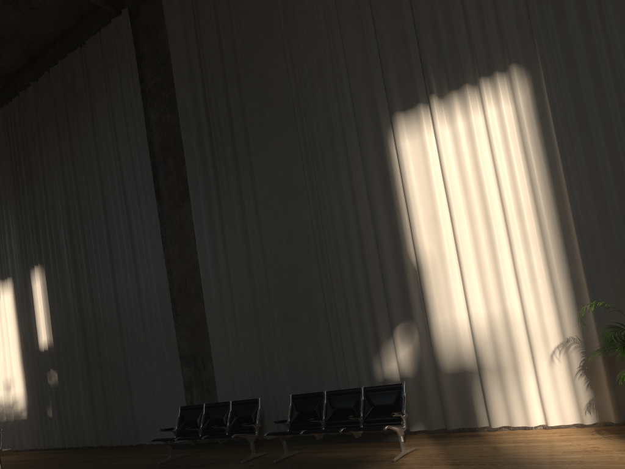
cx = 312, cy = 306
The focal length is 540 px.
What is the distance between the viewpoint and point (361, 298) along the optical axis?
780 cm

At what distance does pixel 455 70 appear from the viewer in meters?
6.95

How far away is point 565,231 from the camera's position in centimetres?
628

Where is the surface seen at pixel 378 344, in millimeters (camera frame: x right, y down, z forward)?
(942, 527, 7631)

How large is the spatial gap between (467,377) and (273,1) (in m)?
6.57

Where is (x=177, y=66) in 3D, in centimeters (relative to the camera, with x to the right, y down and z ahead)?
(-249, -444, 989)

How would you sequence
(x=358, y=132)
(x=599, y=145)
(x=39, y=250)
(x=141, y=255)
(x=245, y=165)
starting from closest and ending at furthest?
(x=599, y=145), (x=358, y=132), (x=245, y=165), (x=141, y=255), (x=39, y=250)

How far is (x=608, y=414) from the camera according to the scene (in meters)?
6.07

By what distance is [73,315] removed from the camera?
1202 cm

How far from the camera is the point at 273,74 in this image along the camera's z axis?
8627 mm

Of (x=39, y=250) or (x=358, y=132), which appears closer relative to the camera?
(x=358, y=132)

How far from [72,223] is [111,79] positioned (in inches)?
127

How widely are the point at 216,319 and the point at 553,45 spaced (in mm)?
6455

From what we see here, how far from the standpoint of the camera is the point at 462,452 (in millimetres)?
6064

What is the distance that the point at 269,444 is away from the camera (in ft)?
28.6

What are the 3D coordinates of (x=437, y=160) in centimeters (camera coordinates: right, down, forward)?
(167, -196, 716)

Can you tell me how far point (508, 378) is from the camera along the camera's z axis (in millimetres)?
6661

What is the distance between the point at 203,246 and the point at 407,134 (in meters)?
4.19

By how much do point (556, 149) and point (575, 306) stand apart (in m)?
1.84

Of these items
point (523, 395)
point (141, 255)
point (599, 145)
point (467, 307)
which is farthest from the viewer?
point (141, 255)

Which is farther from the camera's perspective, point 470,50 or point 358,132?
point 358,132

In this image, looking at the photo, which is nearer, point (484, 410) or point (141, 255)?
point (484, 410)

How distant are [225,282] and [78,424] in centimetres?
551
